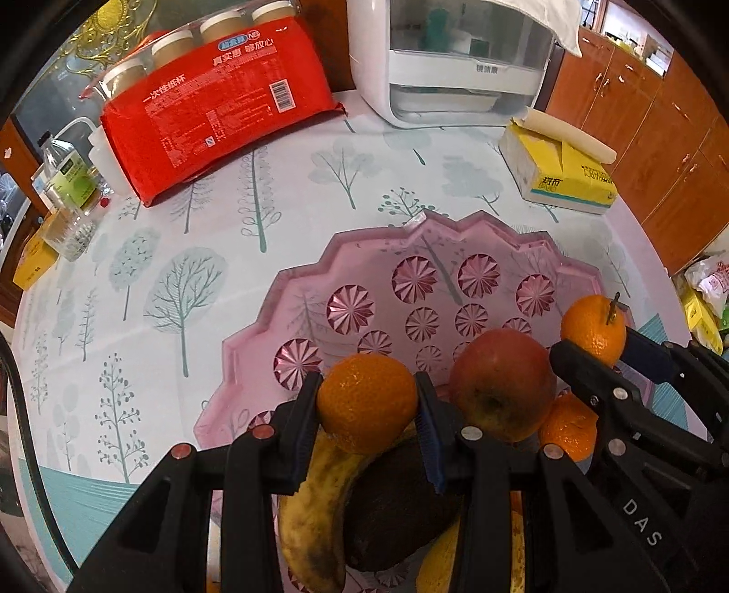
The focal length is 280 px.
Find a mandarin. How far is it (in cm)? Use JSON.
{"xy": [364, 410], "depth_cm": 8.8}
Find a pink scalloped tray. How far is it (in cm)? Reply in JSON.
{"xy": [318, 278], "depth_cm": 14.8}
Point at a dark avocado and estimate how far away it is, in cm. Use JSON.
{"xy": [396, 507], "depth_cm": 10.7}
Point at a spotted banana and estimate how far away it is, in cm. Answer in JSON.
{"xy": [310, 510], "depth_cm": 10.2}
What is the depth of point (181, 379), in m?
0.19
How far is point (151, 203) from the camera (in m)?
0.28
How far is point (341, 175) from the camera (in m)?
0.27
